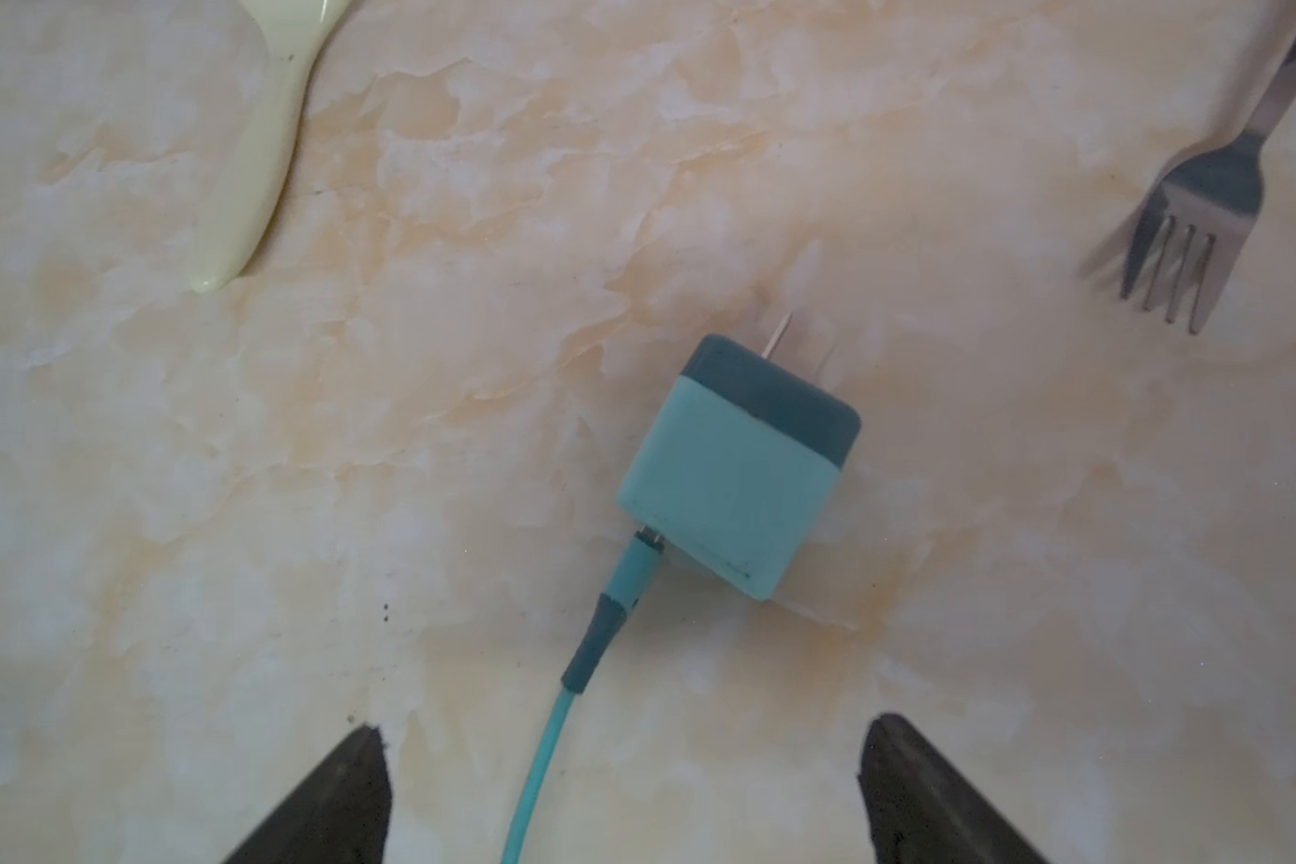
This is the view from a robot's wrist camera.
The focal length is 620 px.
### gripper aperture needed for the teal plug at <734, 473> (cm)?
4.1

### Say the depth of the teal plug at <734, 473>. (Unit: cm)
13.7

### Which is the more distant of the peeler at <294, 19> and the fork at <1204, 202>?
peeler

